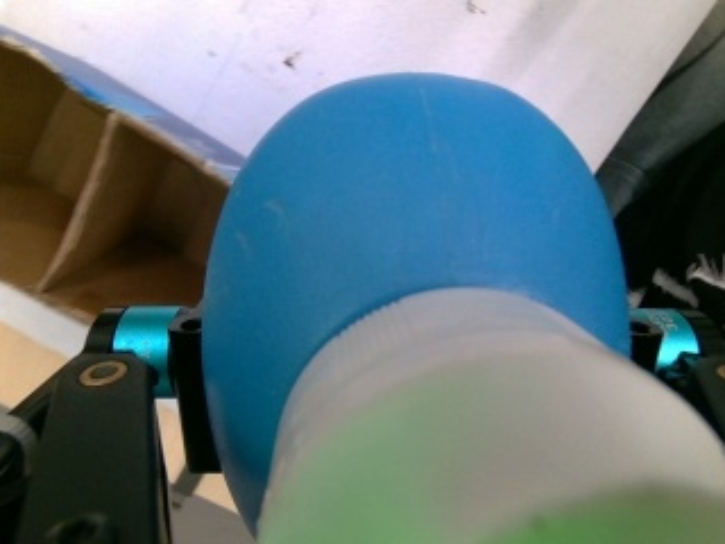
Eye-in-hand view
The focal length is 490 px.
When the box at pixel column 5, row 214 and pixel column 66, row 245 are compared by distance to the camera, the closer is pixel column 66, row 245.
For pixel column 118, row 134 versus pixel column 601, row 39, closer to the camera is pixel column 118, row 134.
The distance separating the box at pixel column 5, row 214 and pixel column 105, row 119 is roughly 113 millimetres.
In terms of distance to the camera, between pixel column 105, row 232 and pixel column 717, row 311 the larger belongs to pixel column 717, row 311.
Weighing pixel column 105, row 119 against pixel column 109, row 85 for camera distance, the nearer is pixel column 109, row 85.
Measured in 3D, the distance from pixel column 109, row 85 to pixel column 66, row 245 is 129 millimetres.
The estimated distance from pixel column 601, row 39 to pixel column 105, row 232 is 389 millimetres.
